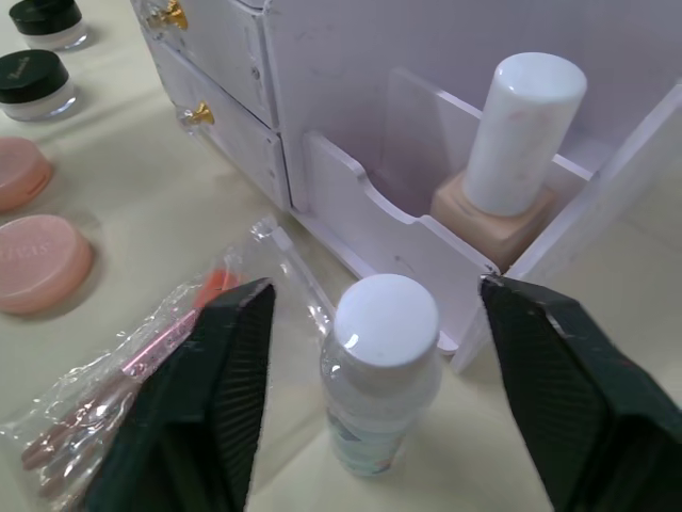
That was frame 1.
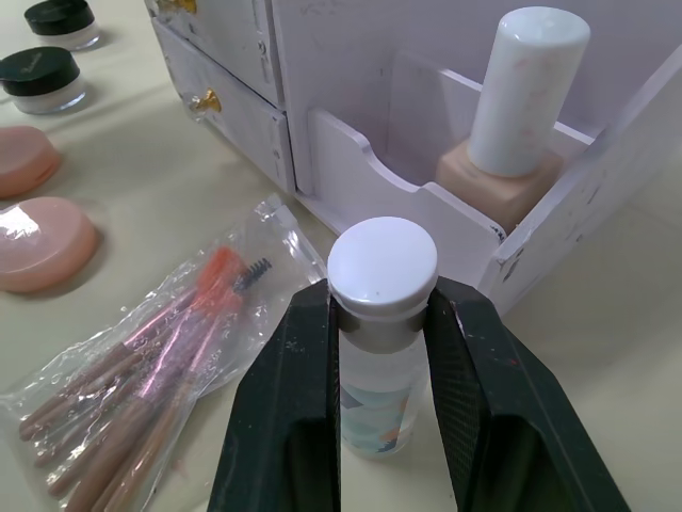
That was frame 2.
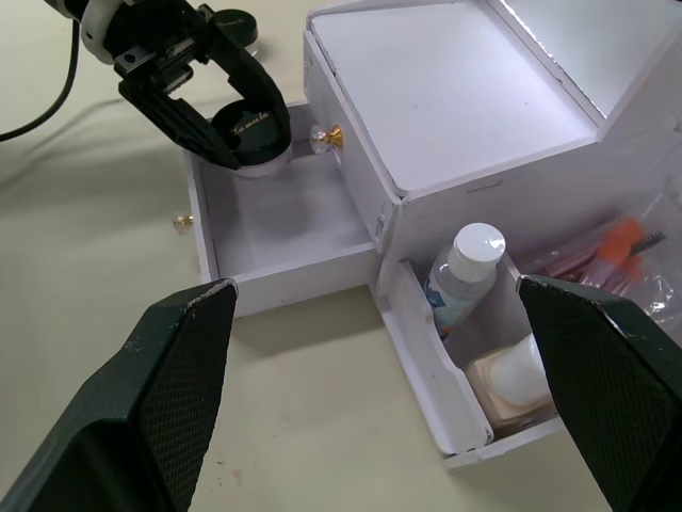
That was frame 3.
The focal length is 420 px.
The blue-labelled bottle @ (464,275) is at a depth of 0.199 meters.
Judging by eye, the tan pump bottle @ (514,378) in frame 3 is 0.183 meters from the camera.
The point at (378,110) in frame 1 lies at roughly 0.205 meters from the camera.
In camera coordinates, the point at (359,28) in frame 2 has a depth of 0.176 meters.
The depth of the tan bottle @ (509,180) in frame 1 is 0.125 meters.
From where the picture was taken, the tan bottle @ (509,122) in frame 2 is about 0.123 meters away.
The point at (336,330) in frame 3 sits 0.287 meters from the camera.
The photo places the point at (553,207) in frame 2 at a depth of 0.125 meters.
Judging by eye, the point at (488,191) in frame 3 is 0.212 meters from the camera.
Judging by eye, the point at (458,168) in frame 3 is 0.207 meters from the camera.
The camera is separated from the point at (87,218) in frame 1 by 0.242 meters.
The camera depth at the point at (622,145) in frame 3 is 0.223 meters.
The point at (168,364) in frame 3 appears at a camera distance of 0.065 meters.
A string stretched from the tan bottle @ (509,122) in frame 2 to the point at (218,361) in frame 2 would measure 0.144 meters.
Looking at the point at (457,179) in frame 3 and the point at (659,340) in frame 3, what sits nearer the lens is the point at (659,340) in frame 3.
